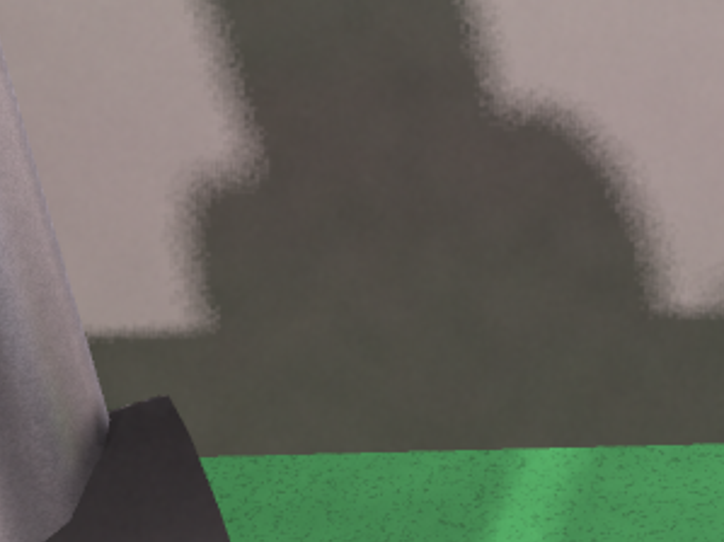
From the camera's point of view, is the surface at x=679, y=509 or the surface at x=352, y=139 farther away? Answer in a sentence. That would be the surface at x=352, y=139.
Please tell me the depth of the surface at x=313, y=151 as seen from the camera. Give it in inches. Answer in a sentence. It's about 42.1 in away.
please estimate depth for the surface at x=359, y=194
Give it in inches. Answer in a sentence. Its depth is about 42.3 in.
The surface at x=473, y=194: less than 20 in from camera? No.
